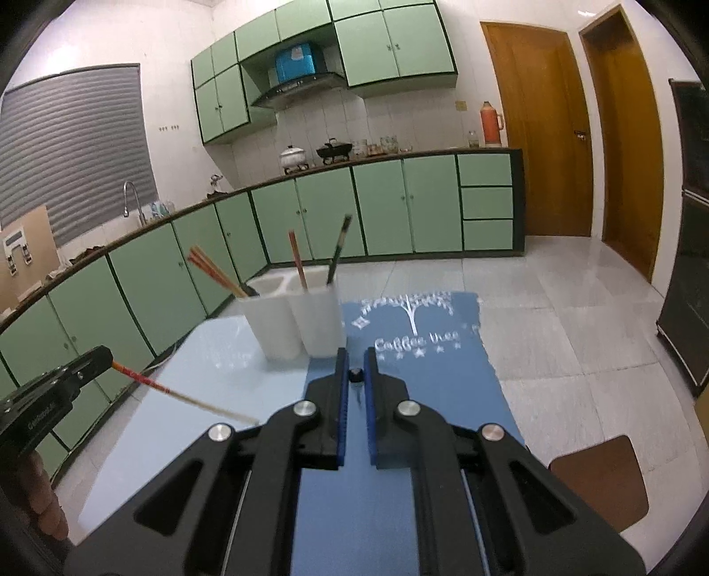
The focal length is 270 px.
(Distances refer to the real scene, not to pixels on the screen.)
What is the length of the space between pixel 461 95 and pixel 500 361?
206.4 centimetres

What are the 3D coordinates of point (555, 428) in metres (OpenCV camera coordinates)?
(0.653, 0.451, 0.618)

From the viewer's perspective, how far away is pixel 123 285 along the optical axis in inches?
43.10

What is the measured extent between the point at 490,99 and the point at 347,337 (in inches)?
91.95

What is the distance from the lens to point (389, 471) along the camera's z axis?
230mm

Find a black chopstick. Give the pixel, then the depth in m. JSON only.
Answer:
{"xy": [356, 377], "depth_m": 0.123}

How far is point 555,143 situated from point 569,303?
153.3cm

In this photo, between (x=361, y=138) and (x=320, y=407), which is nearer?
(x=320, y=407)

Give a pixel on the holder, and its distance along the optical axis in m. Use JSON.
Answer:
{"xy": [291, 325], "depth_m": 0.403}

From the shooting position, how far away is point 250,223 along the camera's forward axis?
2156mm

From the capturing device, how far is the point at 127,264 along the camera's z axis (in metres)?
1.114

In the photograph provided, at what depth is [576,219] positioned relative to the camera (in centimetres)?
185.6

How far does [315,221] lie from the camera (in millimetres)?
2084

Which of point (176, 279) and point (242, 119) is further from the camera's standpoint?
point (242, 119)

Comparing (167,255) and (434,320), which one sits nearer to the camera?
(434,320)

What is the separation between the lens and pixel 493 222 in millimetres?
1672

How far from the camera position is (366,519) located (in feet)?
0.606

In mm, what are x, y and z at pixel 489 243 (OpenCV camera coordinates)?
(954, -332, 1755)

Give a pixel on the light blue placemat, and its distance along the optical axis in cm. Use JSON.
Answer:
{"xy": [213, 381], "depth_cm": 39.2}

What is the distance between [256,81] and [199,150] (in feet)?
2.860
